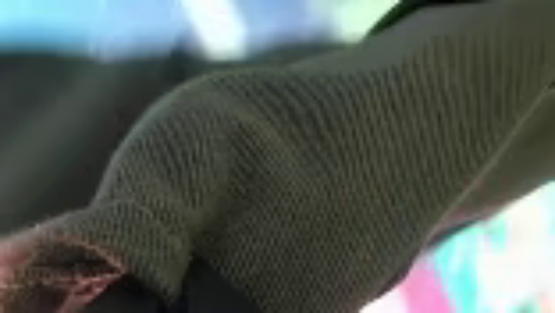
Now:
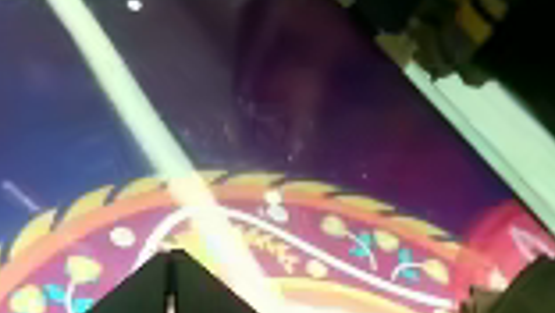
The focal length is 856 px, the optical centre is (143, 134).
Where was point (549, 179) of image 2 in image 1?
out of view
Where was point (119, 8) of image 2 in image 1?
out of view
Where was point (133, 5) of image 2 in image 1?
out of view
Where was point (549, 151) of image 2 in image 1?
out of view
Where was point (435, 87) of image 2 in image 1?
out of view
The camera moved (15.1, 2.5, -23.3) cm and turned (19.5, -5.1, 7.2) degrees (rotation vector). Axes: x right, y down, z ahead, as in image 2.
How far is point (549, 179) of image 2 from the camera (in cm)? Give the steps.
In image 1: out of view, so can't triangulate
Depth: about 110.8 cm
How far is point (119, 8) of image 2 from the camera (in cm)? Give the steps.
In image 1: out of view, so can't triangulate
Depth: about 111.5 cm
